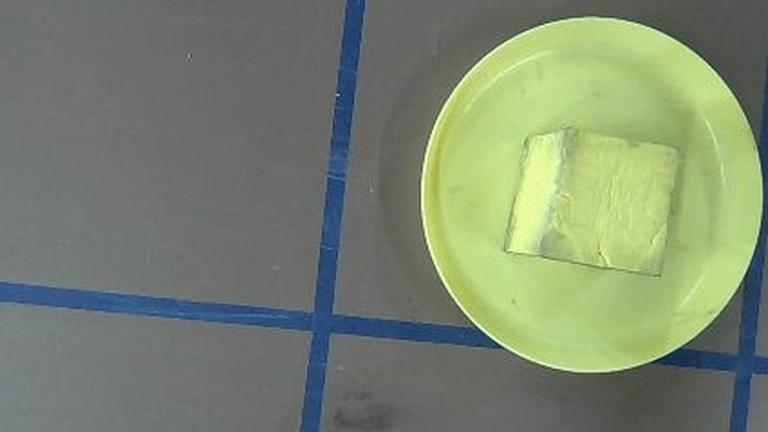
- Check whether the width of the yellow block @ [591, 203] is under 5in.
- Yes
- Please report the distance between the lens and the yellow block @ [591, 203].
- The camera is separated from the yellow block @ [591, 203] by 0.389m.
